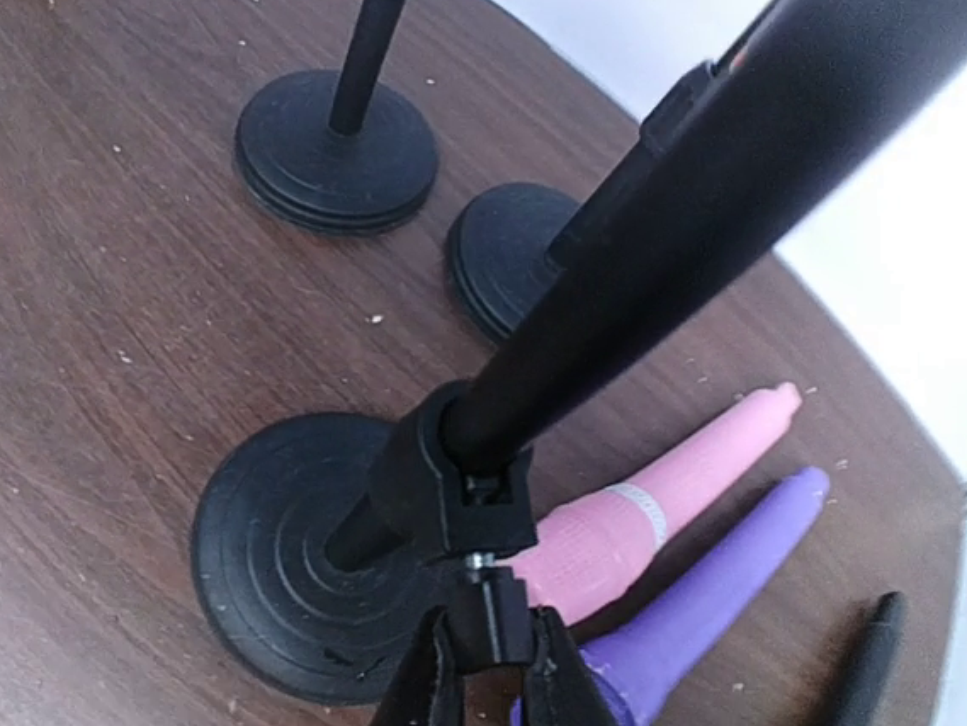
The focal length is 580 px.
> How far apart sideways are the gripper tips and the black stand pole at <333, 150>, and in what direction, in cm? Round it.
left 8 cm
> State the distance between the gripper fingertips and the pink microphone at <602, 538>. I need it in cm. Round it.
13 cm
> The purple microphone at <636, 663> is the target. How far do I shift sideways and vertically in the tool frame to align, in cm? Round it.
right 6 cm and down 11 cm
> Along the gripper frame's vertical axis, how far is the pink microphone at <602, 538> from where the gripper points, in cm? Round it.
down 7 cm
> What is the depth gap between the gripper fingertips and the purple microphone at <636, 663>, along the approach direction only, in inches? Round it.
2 in
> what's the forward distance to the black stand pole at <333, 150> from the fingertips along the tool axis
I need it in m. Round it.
0.22 m
